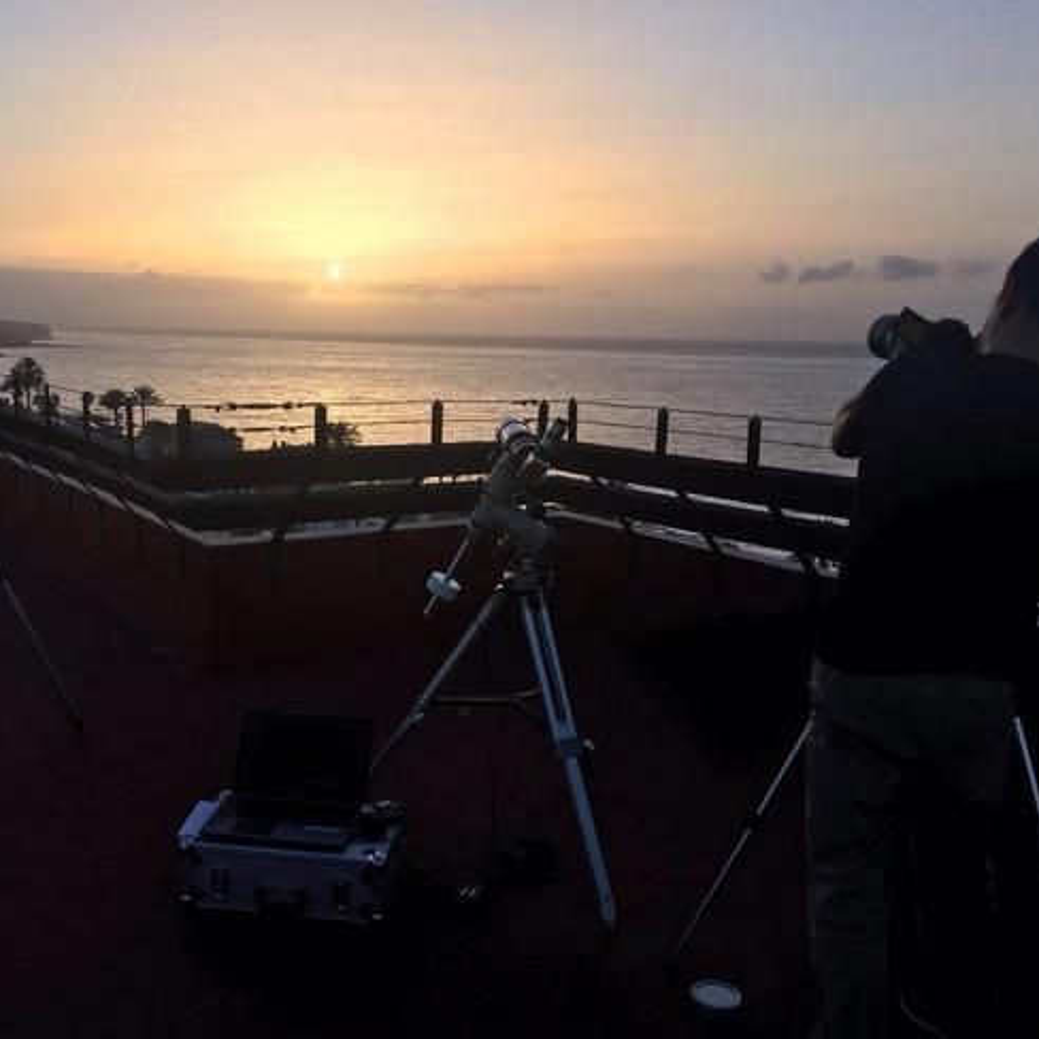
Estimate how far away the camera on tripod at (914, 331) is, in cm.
239.6
